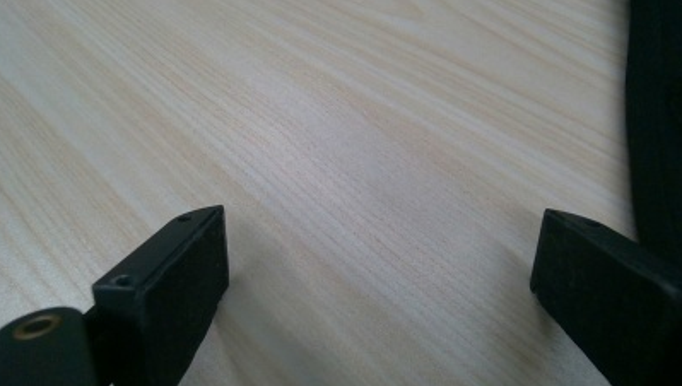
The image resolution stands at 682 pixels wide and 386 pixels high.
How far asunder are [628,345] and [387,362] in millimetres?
51

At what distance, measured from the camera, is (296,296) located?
0.330 ft

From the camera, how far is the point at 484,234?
0.109m

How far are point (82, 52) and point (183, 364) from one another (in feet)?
0.459

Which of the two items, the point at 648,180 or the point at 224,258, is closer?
the point at 224,258

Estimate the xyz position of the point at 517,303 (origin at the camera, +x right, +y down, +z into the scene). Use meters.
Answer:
(0.048, 0.030, 0.100)

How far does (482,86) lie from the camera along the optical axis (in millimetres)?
138

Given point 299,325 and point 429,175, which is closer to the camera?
point 299,325

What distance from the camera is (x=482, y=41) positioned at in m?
0.149

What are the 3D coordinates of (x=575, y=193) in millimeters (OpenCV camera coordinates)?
(74, 0, 116)

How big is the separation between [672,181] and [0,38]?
24.9cm

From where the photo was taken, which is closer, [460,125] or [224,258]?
[224,258]

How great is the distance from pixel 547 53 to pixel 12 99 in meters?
0.202

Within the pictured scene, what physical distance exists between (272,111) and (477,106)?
73 millimetres

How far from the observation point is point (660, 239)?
0.104m

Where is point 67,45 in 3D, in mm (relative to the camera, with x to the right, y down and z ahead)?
(-110, -59, 149)

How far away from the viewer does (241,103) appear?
13.3cm

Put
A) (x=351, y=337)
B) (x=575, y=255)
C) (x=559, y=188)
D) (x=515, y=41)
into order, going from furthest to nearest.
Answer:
1. (x=515, y=41)
2. (x=559, y=188)
3. (x=351, y=337)
4. (x=575, y=255)

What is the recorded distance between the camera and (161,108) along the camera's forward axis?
0.132m

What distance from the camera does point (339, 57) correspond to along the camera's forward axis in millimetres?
145

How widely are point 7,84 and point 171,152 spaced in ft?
0.247

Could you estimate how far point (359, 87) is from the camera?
0.450 feet

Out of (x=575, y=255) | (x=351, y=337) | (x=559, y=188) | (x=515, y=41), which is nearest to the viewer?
(x=575, y=255)
